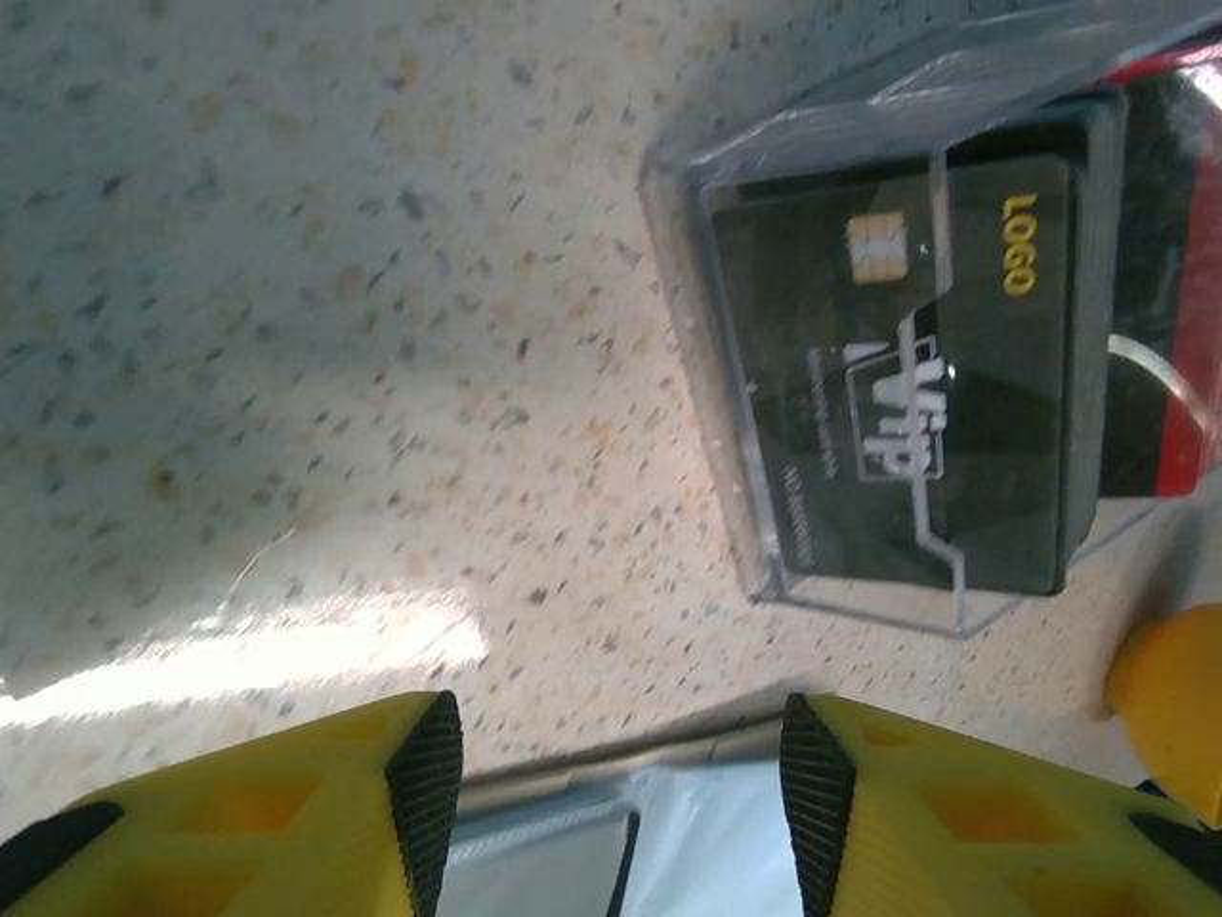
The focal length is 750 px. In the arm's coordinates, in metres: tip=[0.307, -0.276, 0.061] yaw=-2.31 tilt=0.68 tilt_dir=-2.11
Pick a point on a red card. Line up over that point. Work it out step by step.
Red card: pixel (1169, 287)
Where the gripper would land: (447, 578)
Gap right in the image ≈ 0.113 m
Gap up in the image ≈ 0.047 m
Image right, in the arm's axes = (cos(yaw), sin(yaw)) = (cos(-2.31), sin(-2.31)) = (-0.674, -0.739)
Image up, in the arm's axes = (-sin(yaw), cos(yaw)) = (0.739, -0.674)
Move = gap right × image right + gap up × image up = 0.113 × (-0.674, -0.739) + 0.047 × (0.739, -0.674) = (-0.041, -0.115) m
Goal = tip + move = (0.307, -0.276) + (-0.041, -0.115) = (0.266, -0.391) m
Distance to move = √((-0.041)² + (-0.115)²) = 0.122 m
Lined up before the move (within 0.02 m)? 0.122 ≥ 0.02, so no
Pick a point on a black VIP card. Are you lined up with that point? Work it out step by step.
Black VIP card: pixel (898, 363)
Where the gripper would land: (447, 578)
Gap right in the image ≈ 0.069 m
Gap up in the image ≈ 0.036 m
Image right, in the arm's axes = (cos(yaw), sin(yaw)) = (cos(-2.31), sin(-2.31)) = (-0.674, -0.739)
Image up, in the arm's axes = (-sin(yaw), cos(yaw)) = (0.739, -0.674)
Move = gap right × image right + gap up × image up = 0.069 × (-0.674, -0.739) + 0.036 × (0.739, -0.674) = (-0.020, -0.075) m
Goal = tip + move = (0.307, -0.276) + (-0.020, -0.075) = (0.287, -0.351) m
Distance to move = √((-0.020)² + (-0.075)²) = 0.078 m
Lined up (within 0.02 m)? 0.078 ≥ 0.02, so no
